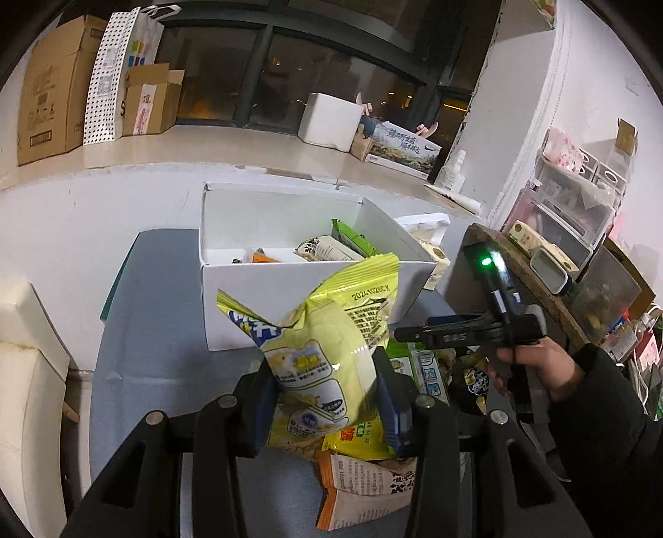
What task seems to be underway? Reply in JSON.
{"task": "moving snack packets between the table and an open white box", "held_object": "yellow-green snack bag"}
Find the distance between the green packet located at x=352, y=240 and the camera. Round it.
~42 centimeters
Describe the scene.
A black gripper holds a yellow-green snack bag above a table with a blue-grey cover, where an open white box and more packets sit. A hand on the right holds a black device with a green light. Behind them are a windowsill with boxes on it and a cluttered shelf with clear plastic containers.
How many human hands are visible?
One human hand is visible.
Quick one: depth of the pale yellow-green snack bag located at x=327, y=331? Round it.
~11 centimeters
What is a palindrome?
A palindrome is a word or phrase that reads the same forwards and backwards, such as "level".
